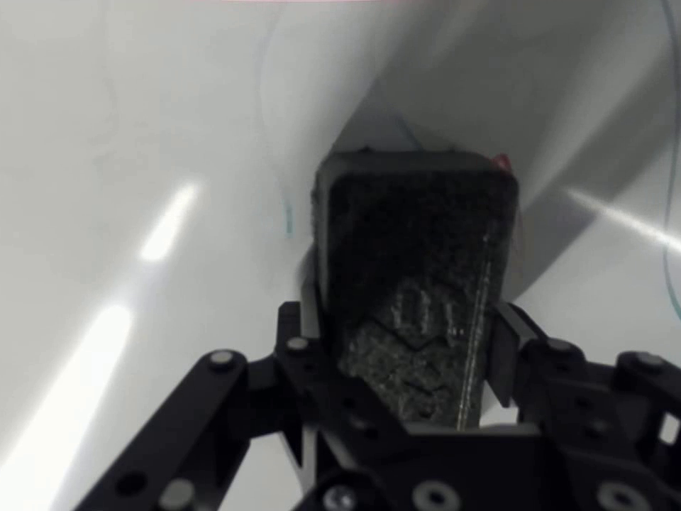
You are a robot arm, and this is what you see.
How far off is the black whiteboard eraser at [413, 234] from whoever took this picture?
~12.9 cm
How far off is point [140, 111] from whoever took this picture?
~13.9 cm
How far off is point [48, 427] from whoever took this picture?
~17.0 cm
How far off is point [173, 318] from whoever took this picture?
~16.4 cm
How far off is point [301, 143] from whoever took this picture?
~15.0 cm
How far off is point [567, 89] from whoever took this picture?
~15.3 cm
